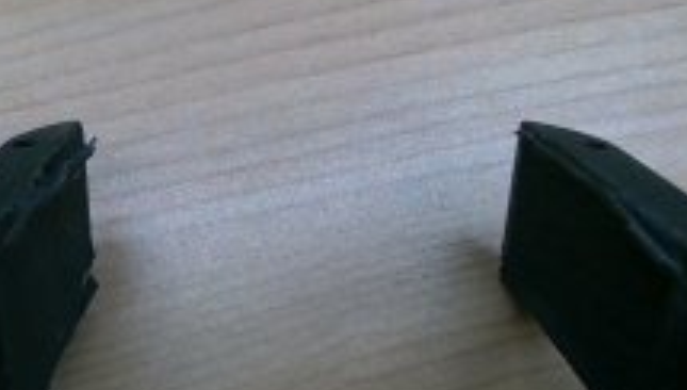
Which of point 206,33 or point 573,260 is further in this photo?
point 206,33

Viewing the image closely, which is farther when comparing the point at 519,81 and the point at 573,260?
the point at 519,81

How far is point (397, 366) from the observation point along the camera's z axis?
0.351 feet

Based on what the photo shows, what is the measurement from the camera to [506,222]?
0.110m

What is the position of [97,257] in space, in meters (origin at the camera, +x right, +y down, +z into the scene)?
(-0.039, 0.010, 0.107)

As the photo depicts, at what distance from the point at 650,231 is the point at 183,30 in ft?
0.285

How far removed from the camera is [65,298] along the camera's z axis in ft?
0.262

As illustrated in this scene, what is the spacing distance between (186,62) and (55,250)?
0.056 metres

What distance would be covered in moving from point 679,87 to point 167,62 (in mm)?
93

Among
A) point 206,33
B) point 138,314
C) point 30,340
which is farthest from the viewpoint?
point 206,33

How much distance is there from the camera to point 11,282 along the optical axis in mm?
64

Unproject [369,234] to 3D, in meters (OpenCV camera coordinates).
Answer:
(0.004, 0.006, 0.115)

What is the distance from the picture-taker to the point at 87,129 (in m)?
0.115

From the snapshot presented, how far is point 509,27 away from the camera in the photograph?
0.446ft

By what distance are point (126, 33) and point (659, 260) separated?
0.095 meters

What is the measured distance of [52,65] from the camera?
119 millimetres

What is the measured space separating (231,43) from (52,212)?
0.061 metres

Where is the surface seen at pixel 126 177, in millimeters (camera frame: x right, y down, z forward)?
(-36, -3, 113)

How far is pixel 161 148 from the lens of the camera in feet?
0.379

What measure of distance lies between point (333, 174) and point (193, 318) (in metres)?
0.033

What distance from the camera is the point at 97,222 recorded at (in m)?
0.109

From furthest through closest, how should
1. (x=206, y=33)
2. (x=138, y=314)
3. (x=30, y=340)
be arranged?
1. (x=206, y=33)
2. (x=138, y=314)
3. (x=30, y=340)

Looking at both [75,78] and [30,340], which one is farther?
[75,78]
